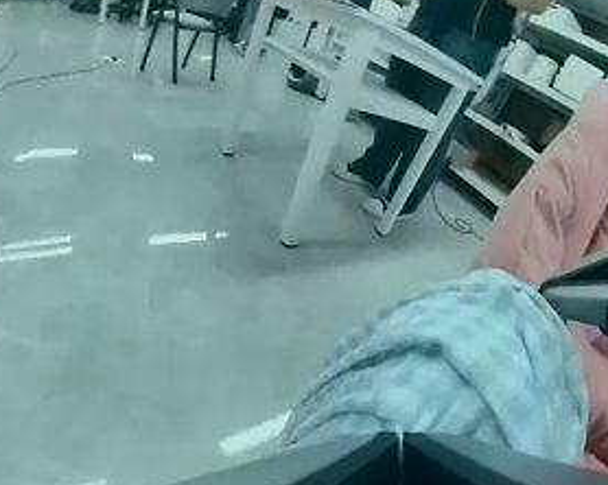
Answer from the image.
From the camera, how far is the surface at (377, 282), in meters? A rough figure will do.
Around 1.22 meters.
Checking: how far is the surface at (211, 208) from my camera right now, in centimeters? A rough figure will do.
Its depth is about 129 centimeters.
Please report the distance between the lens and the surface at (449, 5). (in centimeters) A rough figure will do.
Depth: 113 centimeters.
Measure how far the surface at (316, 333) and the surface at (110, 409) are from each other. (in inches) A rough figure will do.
Estimated: 22 inches.
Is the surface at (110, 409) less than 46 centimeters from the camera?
no
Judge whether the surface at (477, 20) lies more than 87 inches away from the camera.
no
